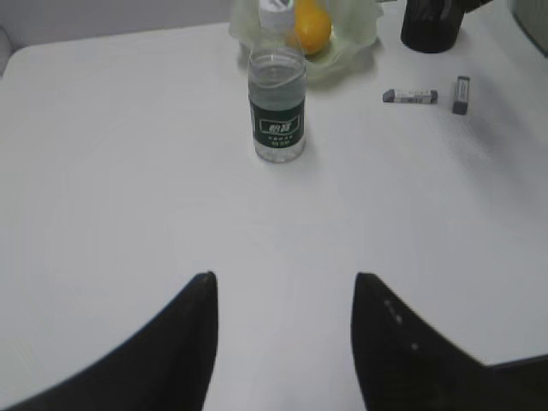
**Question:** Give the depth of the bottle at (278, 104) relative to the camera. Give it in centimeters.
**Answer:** Around 41.6 cm.

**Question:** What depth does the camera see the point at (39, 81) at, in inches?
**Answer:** Around 23.8 in.

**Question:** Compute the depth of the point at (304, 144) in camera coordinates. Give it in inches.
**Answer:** Around 19.3 in.

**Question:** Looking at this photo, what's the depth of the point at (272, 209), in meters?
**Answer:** Around 0.436 m.

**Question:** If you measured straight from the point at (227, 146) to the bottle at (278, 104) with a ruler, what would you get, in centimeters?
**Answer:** Around 10.9 cm.

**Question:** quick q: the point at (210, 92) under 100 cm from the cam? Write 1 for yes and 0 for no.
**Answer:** 1

